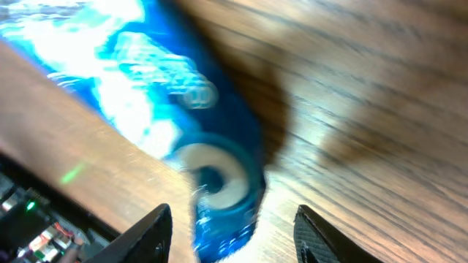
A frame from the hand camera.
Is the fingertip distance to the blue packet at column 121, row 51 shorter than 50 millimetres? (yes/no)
no

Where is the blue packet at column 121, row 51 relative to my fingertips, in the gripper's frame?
left 37 millimetres; up 62 millimetres; forward 12 millimetres

